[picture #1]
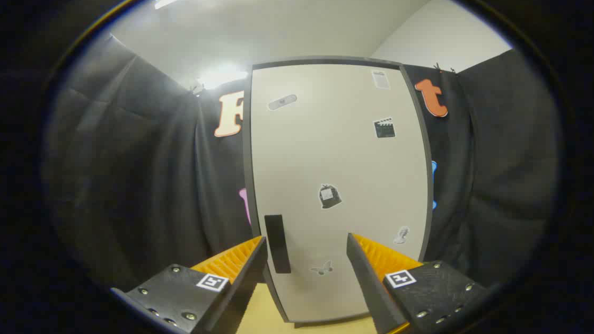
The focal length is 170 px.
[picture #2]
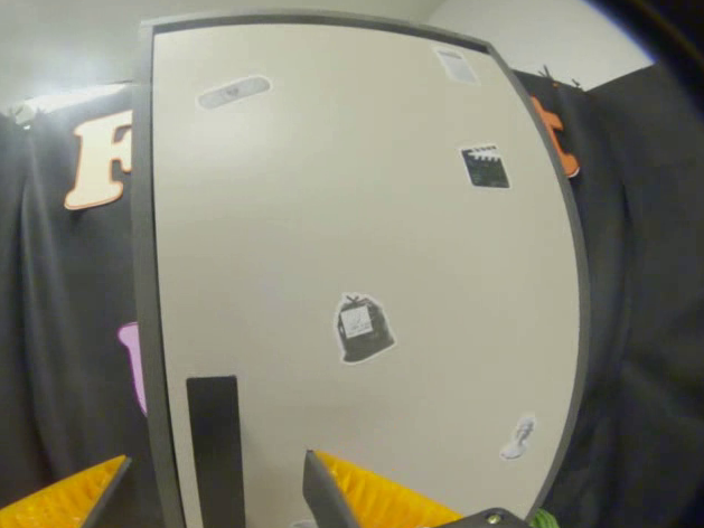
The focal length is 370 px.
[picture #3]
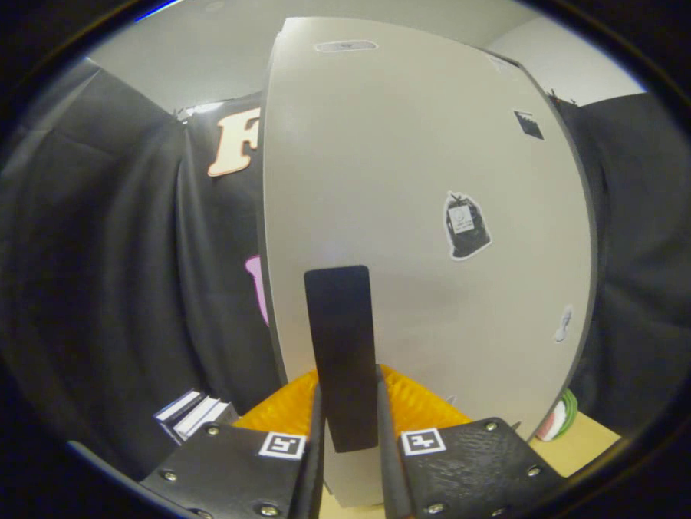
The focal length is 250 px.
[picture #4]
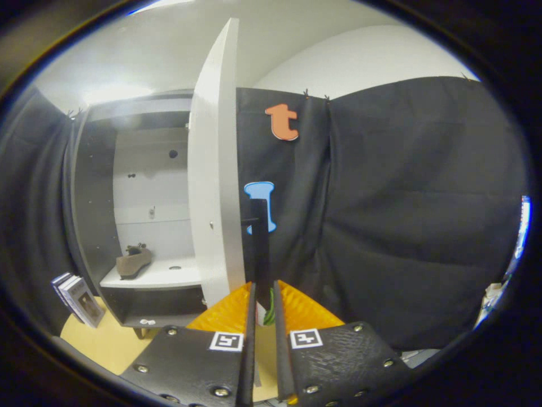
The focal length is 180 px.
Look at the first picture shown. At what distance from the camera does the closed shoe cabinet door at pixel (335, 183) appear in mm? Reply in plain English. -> Maybe 304 mm.
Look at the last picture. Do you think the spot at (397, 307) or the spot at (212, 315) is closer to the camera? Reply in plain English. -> The spot at (212, 315) is closer to the camera.
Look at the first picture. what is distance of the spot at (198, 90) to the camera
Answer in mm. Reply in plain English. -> About 1015 mm.
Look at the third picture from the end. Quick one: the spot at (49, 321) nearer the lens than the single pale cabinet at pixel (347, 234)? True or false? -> False.
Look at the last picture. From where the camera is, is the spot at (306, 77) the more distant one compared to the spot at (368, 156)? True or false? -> True.
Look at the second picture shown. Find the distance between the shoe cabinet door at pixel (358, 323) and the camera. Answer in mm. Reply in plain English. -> Estimated at 248 mm.
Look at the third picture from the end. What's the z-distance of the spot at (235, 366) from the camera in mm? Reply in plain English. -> 223 mm, roughly.
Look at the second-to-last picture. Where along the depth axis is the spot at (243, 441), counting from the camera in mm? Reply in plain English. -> The camera is 59 mm from the spot at (243, 441).
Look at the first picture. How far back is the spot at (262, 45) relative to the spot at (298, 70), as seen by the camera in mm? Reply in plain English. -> Something like 1100 mm.
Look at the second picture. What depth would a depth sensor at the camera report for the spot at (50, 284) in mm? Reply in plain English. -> I'd estimate 606 mm.
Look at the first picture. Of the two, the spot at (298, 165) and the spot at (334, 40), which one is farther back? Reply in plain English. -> I think the spot at (334, 40).
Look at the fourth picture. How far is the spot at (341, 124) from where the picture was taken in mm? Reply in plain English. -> 987 mm or so.
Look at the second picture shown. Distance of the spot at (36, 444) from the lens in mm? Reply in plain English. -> About 464 mm.
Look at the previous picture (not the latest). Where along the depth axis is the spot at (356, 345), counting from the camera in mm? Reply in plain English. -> It's about 123 mm away.
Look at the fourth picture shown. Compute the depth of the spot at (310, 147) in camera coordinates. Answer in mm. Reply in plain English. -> I'd say 1064 mm.
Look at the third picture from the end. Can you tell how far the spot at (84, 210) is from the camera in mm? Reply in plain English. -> Somewhere near 690 mm.
